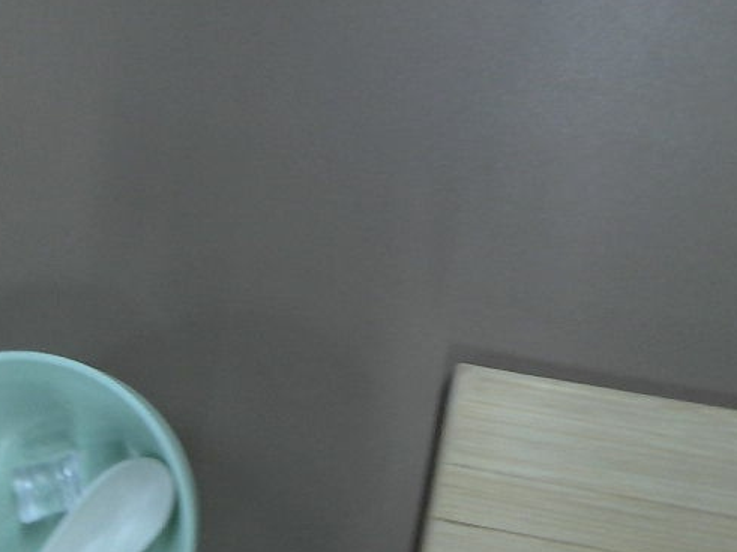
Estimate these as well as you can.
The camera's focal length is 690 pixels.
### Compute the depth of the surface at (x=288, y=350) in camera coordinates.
About 31 cm

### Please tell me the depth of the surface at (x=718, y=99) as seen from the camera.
About 31 cm

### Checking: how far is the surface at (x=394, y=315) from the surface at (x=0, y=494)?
About 19 cm

